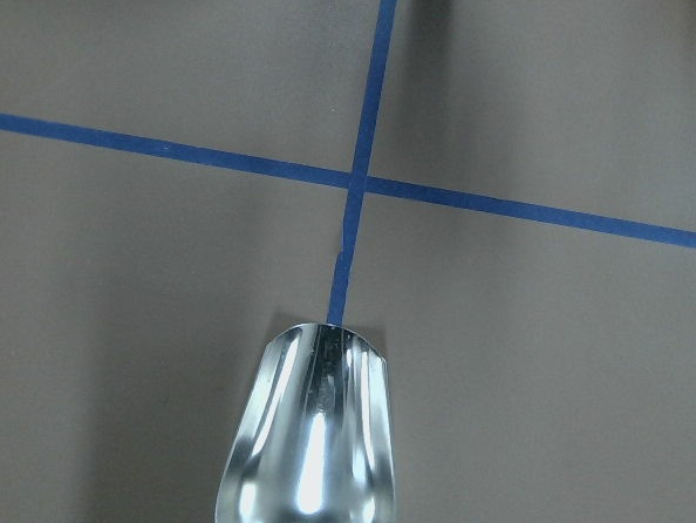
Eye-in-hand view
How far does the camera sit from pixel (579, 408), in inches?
13.6 inches
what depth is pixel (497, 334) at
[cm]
34.1 centimeters
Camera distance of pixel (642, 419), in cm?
34.7 centimeters
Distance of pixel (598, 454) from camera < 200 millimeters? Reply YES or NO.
NO
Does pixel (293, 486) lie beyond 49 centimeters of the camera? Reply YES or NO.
NO
